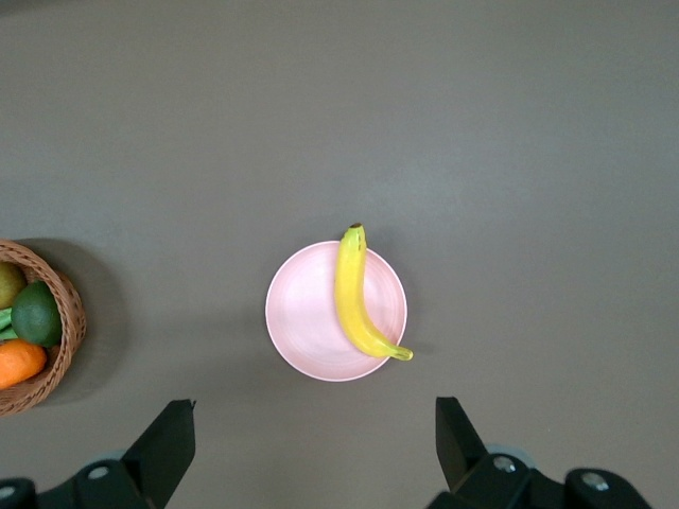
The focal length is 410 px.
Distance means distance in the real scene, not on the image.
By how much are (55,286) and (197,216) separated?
0.204 meters

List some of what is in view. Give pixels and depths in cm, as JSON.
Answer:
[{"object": "banana", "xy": [361, 297], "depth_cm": 57.4}]

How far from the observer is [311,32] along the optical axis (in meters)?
0.583

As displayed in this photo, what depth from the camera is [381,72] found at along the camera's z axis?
0.583 m

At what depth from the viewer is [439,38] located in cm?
57.8

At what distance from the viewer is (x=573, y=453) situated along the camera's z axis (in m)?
0.598

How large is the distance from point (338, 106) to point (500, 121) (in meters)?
0.230

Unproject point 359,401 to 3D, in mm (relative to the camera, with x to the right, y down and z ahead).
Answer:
(25, 215, 606)

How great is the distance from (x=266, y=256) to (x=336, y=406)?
0.806 feet

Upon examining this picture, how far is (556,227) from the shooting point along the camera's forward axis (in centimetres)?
58.4

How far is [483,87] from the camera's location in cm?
57.9

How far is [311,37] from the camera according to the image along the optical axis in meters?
0.584

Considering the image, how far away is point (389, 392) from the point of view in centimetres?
60.3

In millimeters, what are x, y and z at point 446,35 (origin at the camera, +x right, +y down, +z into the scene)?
(147, -313, 577)

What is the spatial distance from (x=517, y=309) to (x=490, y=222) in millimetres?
132
